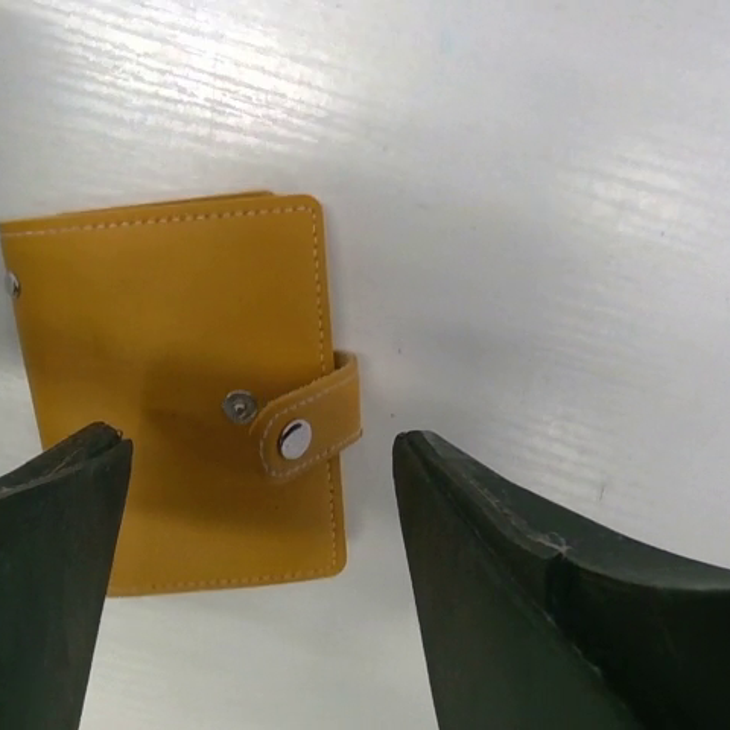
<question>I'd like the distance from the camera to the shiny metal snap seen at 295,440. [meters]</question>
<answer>0.160 m</answer>
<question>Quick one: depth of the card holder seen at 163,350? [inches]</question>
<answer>6.5 in</answer>
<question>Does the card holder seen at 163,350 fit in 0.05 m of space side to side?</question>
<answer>no</answer>
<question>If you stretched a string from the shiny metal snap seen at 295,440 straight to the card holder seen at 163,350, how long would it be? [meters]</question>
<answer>0.040 m</answer>
